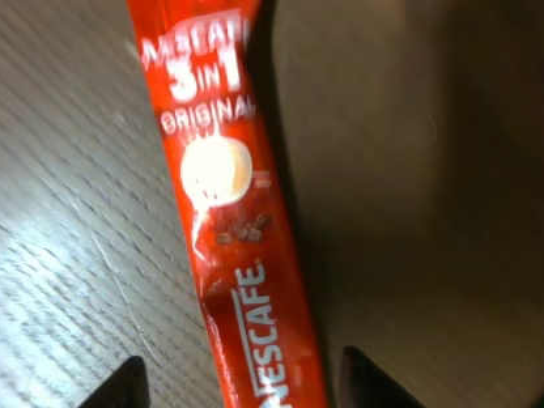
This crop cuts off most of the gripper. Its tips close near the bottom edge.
[request] How far must the jaws travel forward to reach the level of the sachet in cm?
[reply] 2.0 centimetres.
[request] What horizontal-and-vertical displacement aligns the gripper with the sachet?
a: left 0.0 centimetres and up 2.2 centimetres
b: left 0.0 centimetres and down 2.2 centimetres
[reply] a
